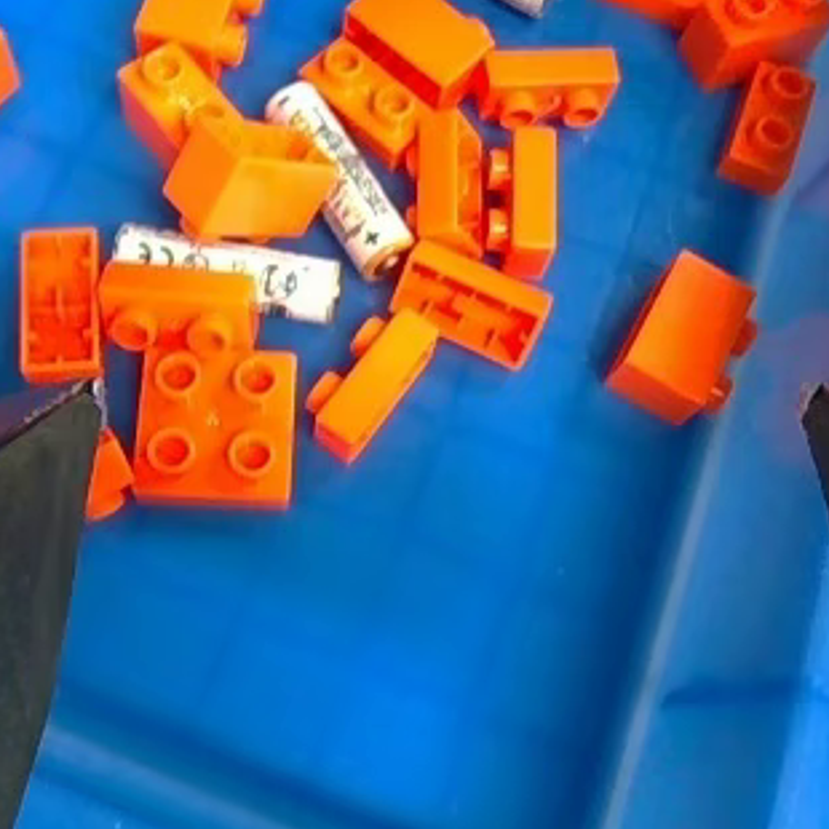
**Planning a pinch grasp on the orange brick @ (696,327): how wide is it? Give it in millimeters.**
19 millimeters.

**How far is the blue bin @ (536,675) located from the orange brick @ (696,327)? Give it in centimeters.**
7.6 centimeters.

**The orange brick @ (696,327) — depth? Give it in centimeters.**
21.3 centimeters.

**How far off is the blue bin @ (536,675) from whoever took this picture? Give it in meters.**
0.198 meters.

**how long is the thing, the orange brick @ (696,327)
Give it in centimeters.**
3.3 centimeters.

